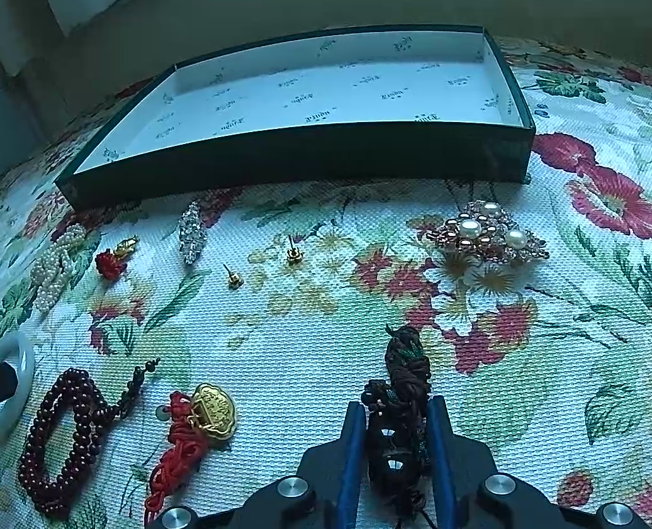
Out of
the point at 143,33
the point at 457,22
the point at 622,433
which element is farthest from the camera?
the point at 143,33

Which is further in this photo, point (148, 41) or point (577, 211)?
point (148, 41)

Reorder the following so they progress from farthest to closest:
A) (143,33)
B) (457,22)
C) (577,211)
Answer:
(143,33), (457,22), (577,211)

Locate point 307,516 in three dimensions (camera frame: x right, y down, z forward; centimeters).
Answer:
(-0.6, 5.0, 6.6)

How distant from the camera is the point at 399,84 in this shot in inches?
11.35

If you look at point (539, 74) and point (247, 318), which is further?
point (539, 74)

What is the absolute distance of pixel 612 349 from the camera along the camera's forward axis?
0.387 feet

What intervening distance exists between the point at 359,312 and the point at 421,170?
91mm

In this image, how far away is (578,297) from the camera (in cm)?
13.7

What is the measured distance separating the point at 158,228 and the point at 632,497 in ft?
0.884

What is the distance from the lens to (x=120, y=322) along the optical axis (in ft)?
0.595

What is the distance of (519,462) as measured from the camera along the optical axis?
4.02 inches

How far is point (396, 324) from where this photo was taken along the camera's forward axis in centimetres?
14.7

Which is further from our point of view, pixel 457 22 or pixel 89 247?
pixel 457 22

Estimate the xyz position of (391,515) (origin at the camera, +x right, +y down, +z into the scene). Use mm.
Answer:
(18, 77, 101)

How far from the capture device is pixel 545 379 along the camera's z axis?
118 millimetres

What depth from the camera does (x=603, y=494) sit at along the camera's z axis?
0.085 metres

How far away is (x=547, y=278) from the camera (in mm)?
146

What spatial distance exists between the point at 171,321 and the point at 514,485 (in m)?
0.159

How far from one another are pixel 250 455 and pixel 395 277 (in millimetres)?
93

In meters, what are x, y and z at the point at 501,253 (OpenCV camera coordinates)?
(0.072, -0.006, 0.148)

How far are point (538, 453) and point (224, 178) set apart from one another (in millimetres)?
216

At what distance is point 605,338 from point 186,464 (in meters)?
0.168
